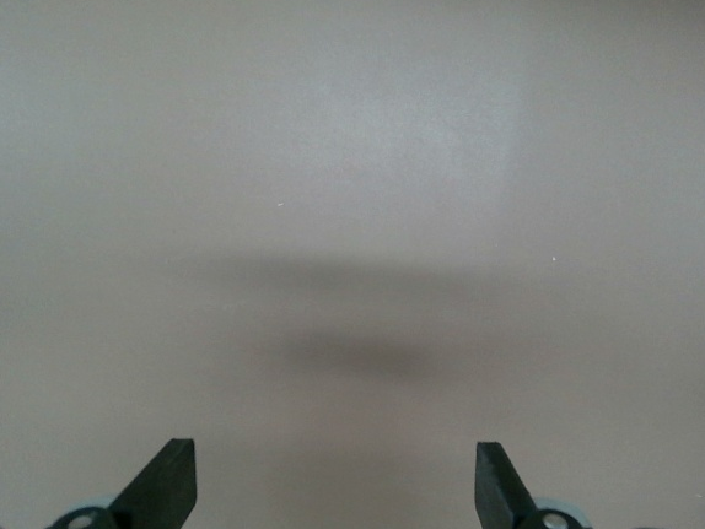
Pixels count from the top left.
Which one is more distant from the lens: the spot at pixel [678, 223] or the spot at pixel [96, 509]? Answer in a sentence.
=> Of the spot at pixel [678, 223] and the spot at pixel [96, 509], the more remote from the camera is the spot at pixel [678, 223].
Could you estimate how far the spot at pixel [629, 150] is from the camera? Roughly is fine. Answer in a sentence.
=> As far as I can tell, the spot at pixel [629, 150] is 44 cm from the camera.
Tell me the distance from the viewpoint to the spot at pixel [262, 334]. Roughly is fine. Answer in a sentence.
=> The picture puts the spot at pixel [262, 334] at a depth of 50 cm.
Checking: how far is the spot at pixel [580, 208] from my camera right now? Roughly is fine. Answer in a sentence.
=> Measured from the camera, the spot at pixel [580, 208] is 46 cm away.
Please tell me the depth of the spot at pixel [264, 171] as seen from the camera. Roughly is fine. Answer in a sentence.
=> The z-distance from the camera to the spot at pixel [264, 171] is 47 cm.
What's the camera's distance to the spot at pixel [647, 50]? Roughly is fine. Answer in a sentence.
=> As far as I can tell, the spot at pixel [647, 50] is 43 cm from the camera.
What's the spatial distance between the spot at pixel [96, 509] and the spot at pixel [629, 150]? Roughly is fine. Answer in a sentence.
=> The spot at pixel [96, 509] and the spot at pixel [629, 150] sit about 49 cm from each other.
